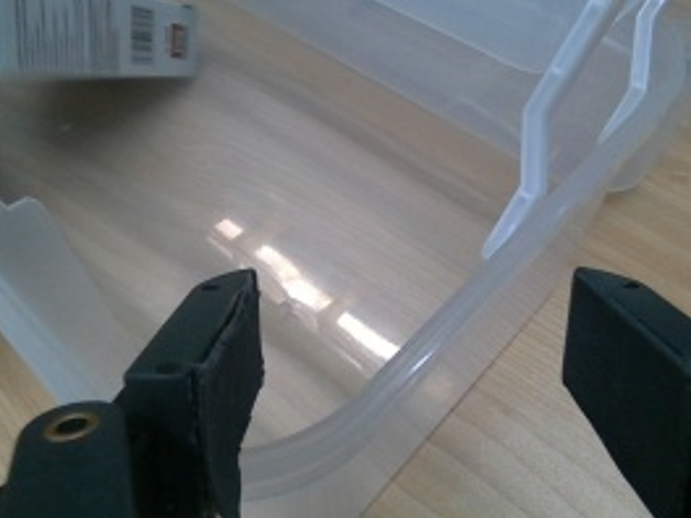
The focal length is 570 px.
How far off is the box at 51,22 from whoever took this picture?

250 mm

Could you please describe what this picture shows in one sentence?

A robot gripper's dark fingers are positioned around the rim of a clear plastic container on a light wood-grain surface, with part of a printed carton visible at the upper left.

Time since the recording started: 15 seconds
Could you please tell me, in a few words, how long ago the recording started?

15 seconds ago

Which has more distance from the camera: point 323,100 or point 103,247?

point 323,100

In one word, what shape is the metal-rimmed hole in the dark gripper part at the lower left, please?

Round

